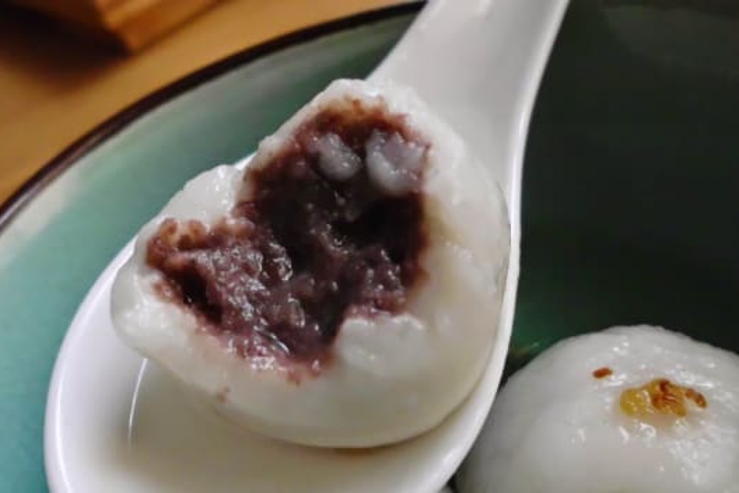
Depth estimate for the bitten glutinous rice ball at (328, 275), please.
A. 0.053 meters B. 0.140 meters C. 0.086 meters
B
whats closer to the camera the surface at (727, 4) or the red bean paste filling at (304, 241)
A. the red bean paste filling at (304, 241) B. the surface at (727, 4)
A
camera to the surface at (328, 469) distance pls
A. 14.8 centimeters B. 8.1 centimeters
A
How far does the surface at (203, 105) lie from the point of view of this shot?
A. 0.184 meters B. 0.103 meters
A
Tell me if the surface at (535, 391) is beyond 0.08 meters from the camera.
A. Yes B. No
A
